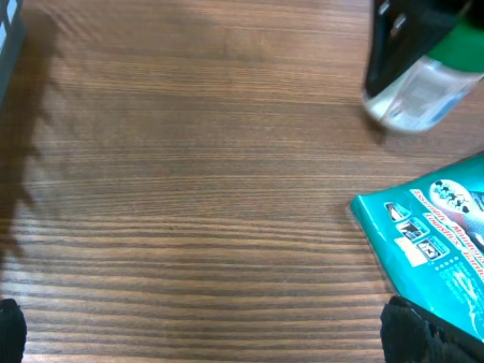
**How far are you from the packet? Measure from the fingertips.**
Approximately 244mm.

